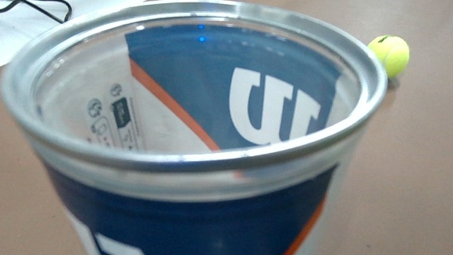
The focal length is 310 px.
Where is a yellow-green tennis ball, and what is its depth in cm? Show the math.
Pixel: (390, 49)
Edges: (381, 36), (403, 69)
Apparent size = √((403 − 381)² + (69 − 36)²) = 40 px
Physical size ≈ 6.3 cm
Depth = focal length × physical size ÷ apparent size = 310 × 6.3 ÷ 40 = 48.8 cm
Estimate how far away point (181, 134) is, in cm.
15.0
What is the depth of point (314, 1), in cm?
72.3
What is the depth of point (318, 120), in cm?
11.7
